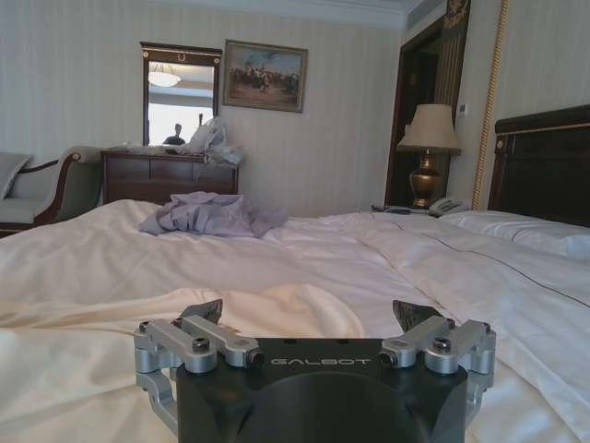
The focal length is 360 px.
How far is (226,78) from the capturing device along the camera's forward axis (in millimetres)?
3494

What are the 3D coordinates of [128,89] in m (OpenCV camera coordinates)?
(-1.533, -1.271, 3.406)

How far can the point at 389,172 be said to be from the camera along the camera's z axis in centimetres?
378.2

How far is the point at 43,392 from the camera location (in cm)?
36.2

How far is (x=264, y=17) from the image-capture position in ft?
11.324

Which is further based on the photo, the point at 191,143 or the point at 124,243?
the point at 191,143

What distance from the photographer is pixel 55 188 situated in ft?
9.140

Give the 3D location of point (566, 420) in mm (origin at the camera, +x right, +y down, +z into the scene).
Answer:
(288, 205, 375)

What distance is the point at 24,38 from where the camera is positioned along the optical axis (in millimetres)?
3232

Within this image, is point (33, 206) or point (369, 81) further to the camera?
point (369, 81)

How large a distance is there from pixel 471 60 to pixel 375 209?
1.210 meters

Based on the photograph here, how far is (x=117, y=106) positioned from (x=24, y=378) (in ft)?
11.733

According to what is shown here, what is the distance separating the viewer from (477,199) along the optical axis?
232.7cm

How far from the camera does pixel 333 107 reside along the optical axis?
366.9cm

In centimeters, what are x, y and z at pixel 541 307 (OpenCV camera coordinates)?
(41.1, 13.7, 58.7)

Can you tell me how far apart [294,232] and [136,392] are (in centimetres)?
102.0

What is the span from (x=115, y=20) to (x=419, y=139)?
293.7 centimetres

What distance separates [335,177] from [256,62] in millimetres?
1376

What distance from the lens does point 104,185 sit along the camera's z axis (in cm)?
306.9

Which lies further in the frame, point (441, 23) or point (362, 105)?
point (362, 105)

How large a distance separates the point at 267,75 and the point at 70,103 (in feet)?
6.157

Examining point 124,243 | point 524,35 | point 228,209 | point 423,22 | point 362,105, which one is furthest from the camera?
point 362,105

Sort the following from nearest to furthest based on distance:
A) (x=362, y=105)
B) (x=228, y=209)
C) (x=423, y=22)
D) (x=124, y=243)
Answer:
(x=124, y=243) < (x=228, y=209) < (x=423, y=22) < (x=362, y=105)
